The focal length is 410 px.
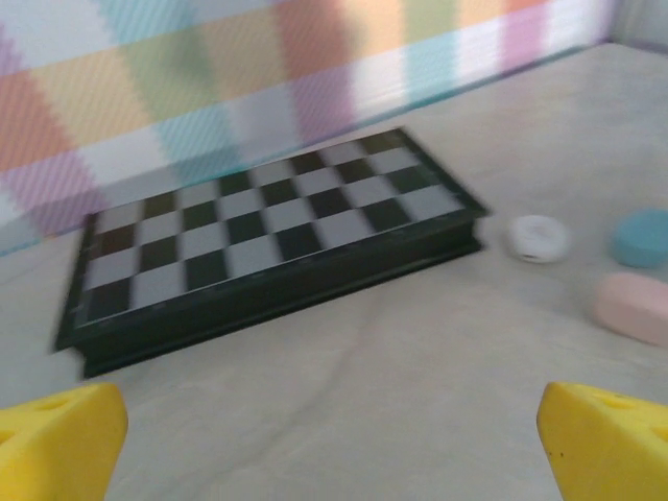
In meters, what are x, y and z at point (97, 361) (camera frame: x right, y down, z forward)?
(-0.182, 0.087, 0.321)

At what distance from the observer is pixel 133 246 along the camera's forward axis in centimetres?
37.3

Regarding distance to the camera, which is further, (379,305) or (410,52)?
(410,52)

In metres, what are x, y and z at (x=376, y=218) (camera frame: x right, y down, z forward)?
(0.042, -0.029, 0.355)

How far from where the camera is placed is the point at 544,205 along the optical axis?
0.400 metres

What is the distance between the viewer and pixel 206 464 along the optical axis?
0.261 metres

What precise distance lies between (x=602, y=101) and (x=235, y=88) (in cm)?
47.6

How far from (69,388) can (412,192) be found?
32.8cm

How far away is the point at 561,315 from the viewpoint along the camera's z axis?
0.305 m

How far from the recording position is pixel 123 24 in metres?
0.420

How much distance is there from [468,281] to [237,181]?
250 millimetres

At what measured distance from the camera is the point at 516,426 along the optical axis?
25.2cm

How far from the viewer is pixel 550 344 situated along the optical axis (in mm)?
289

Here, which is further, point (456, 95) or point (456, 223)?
point (456, 95)

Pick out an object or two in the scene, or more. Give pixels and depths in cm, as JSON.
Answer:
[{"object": "white case", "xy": [538, 238], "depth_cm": 33.8}]

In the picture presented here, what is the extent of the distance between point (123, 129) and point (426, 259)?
0.375 meters

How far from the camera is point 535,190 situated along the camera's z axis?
0.418m

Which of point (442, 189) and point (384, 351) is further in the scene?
point (442, 189)
